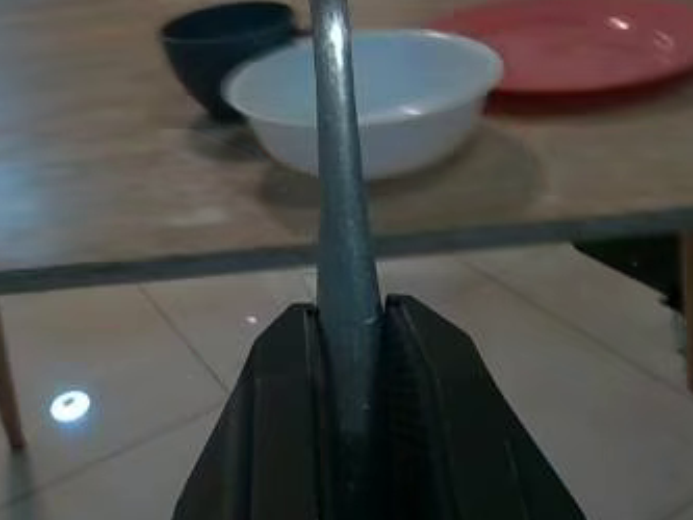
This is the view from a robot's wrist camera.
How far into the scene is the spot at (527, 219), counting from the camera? roughly 39 cm
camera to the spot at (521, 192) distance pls roughly 41 cm
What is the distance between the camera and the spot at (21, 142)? roughly 55 cm
